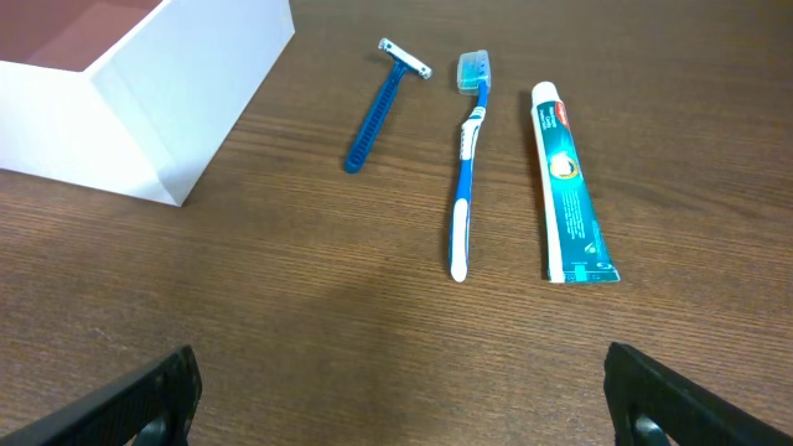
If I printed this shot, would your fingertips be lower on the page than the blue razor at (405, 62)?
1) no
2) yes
2)
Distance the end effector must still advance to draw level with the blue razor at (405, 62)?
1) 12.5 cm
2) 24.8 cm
2)
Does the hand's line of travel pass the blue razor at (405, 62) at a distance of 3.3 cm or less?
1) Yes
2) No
2)
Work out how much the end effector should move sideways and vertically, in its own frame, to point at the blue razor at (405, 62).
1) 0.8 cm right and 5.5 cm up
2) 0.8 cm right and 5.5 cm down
1)
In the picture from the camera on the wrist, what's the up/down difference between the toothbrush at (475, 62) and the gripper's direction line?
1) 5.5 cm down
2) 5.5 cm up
2)
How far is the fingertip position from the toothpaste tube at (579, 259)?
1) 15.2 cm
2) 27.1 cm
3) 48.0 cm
1)
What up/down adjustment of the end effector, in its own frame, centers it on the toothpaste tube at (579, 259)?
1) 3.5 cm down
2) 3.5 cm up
1)
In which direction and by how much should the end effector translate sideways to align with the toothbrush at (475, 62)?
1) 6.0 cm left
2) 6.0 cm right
2)
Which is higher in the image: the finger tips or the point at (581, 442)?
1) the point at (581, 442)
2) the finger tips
2)
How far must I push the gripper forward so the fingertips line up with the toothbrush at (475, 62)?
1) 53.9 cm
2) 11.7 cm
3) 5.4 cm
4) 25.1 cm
4)
